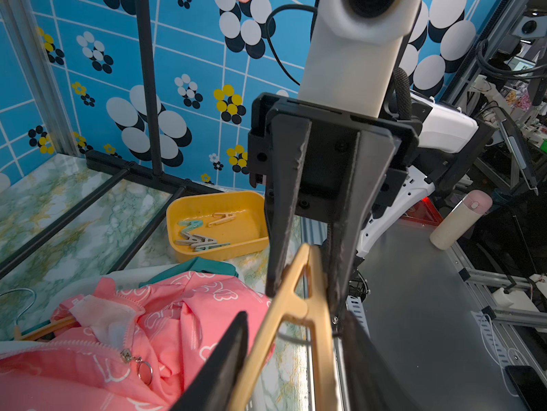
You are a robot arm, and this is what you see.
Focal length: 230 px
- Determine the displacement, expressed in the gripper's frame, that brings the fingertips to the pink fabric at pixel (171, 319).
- The gripper should go 0.137 m left, 0.151 m down and 0.112 m forward.
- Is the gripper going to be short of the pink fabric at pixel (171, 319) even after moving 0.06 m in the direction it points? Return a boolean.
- True
